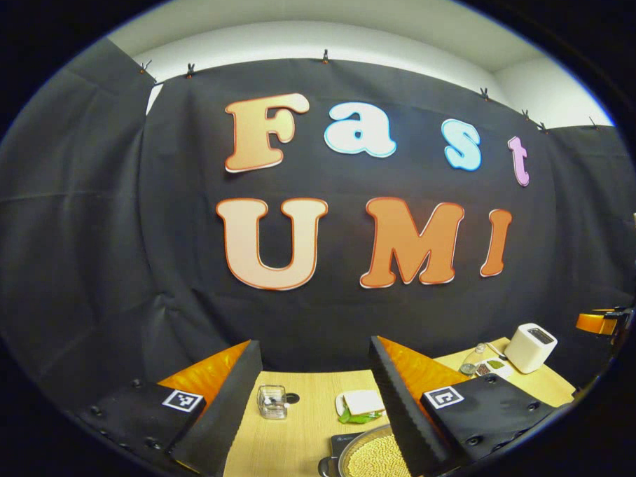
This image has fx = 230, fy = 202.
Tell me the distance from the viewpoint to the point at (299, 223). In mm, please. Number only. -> 535
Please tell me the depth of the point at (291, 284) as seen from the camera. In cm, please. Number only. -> 56.8
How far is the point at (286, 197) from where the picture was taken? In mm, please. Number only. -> 526
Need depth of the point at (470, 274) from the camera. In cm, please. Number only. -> 63.3
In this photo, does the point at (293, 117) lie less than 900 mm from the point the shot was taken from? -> yes
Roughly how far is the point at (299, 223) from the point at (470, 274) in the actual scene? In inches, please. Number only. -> 23.8
